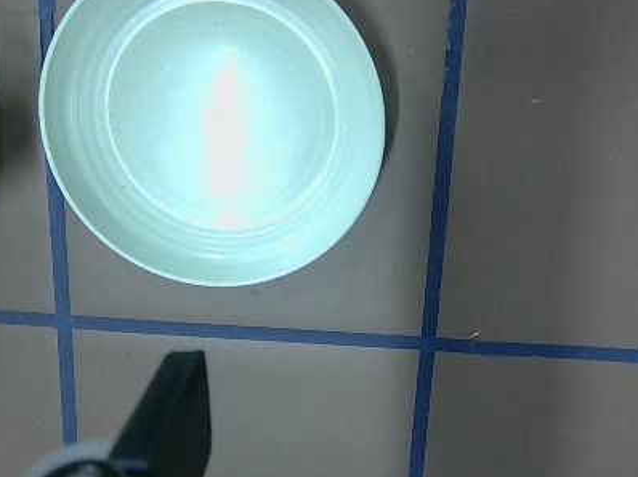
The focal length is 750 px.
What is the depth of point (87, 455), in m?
0.522
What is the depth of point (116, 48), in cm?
43.5
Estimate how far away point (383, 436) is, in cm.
51.3
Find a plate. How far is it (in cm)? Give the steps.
Pixel: (210, 98)
Edges: (40, 115), (383, 115)
Apparent span = 383 - 40 = 343 px
Real span: about 19.7 cm
Depth = focal length * real span / apparent span = 750 * 19.7 / 343 = 43.1 cm
